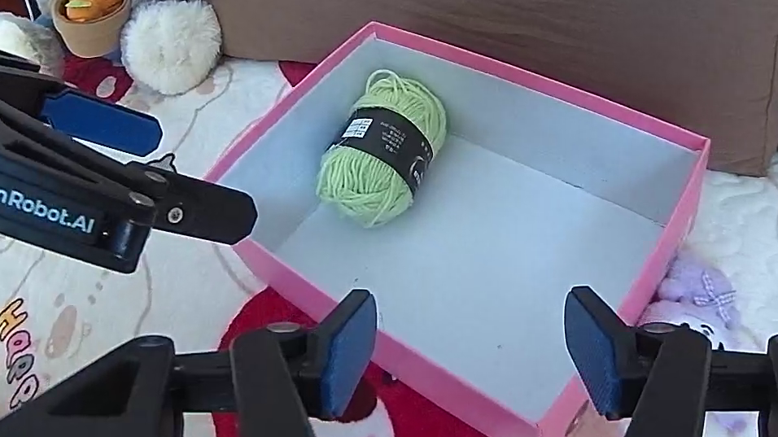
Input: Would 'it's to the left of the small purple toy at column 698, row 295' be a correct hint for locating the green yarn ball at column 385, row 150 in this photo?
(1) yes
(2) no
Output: 1
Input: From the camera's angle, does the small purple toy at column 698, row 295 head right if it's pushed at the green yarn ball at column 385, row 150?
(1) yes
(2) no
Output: 2
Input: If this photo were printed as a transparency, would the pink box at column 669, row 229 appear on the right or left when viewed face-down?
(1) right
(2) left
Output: 2
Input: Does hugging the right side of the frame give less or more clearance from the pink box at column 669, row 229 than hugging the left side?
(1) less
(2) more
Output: 1
